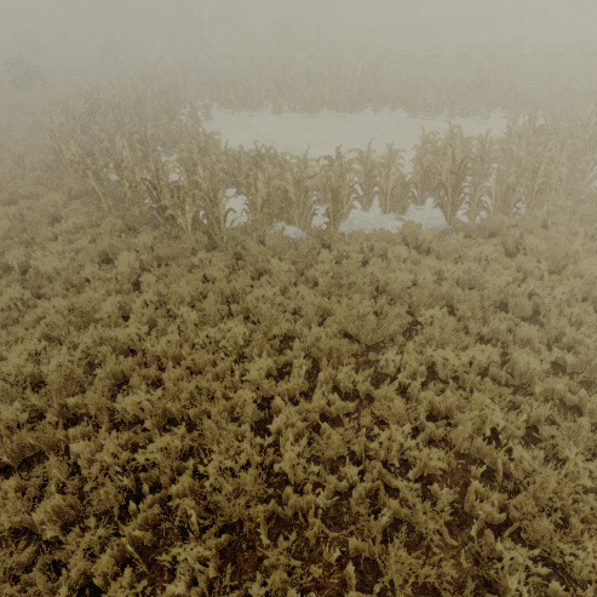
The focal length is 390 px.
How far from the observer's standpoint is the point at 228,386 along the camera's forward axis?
20.6 feet

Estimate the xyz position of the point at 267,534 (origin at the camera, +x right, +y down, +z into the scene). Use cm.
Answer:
(-35, 273, 460)

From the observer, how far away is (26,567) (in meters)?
4.61

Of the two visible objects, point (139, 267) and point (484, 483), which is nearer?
point (484, 483)

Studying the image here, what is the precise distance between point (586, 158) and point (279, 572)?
11514 mm

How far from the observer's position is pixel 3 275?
9386 mm

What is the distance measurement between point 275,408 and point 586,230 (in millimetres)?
8268

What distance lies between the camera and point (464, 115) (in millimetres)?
18201

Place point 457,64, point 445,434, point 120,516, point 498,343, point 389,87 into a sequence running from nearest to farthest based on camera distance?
point 120,516 < point 445,434 < point 498,343 < point 389,87 < point 457,64

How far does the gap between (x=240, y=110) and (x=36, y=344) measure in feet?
62.9

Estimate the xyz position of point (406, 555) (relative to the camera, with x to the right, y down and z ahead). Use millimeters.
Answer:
(1067, 2516, 3838)

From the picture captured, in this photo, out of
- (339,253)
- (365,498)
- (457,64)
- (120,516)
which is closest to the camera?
(365,498)

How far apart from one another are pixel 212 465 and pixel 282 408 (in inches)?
46.2

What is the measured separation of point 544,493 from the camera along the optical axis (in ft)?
14.7

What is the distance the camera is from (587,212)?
9.21 metres

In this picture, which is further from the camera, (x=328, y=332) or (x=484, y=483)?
(x=328, y=332)

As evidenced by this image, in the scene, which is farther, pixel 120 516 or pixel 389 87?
pixel 389 87

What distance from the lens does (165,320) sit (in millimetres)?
7248

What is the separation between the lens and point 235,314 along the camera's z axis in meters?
7.45

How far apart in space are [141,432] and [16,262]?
6.63m

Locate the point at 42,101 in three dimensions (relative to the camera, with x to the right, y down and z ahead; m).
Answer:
(-16.73, -13.01, 25.90)
